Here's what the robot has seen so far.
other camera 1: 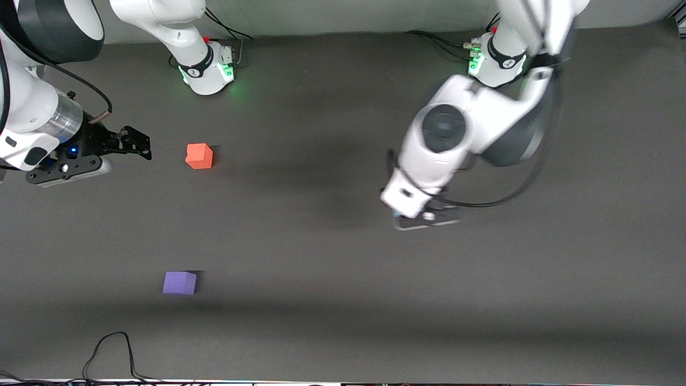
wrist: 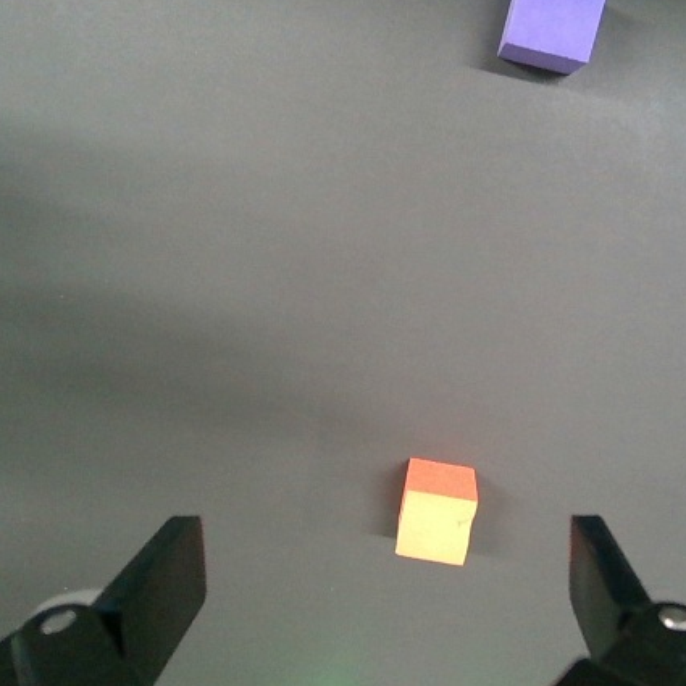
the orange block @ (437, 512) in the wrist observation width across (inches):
2.4
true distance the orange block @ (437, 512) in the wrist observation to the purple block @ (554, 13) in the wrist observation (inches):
15.5
